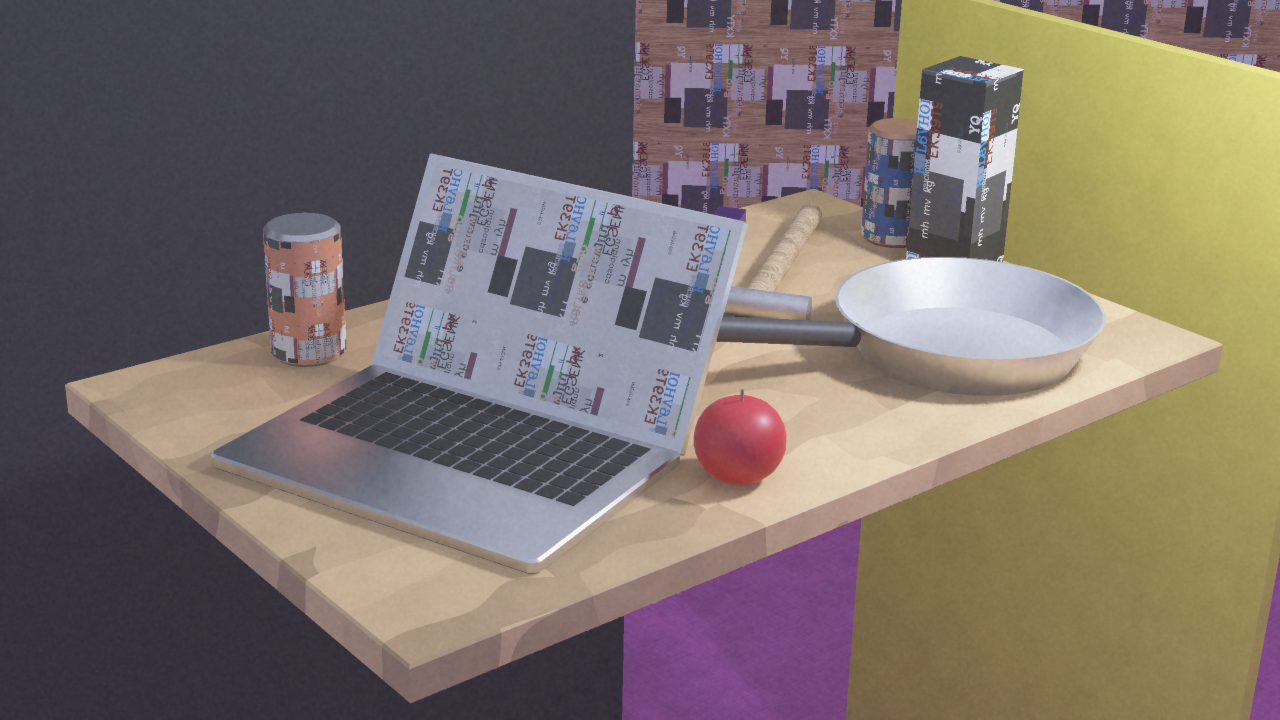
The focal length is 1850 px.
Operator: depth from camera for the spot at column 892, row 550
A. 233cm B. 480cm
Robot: A. 233cm
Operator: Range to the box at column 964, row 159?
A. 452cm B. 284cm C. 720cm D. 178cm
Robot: D. 178cm
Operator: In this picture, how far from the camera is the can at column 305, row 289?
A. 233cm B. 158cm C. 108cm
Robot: B. 158cm
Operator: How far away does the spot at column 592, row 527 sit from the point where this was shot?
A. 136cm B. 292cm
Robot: A. 136cm
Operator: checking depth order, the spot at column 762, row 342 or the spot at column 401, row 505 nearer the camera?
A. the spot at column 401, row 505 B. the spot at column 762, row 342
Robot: A. the spot at column 401, row 505
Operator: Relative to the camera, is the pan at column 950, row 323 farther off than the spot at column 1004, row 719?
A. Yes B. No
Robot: B. No
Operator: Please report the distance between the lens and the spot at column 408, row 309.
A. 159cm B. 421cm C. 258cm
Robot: A. 159cm
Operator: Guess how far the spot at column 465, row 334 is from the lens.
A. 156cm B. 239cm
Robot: A. 156cm
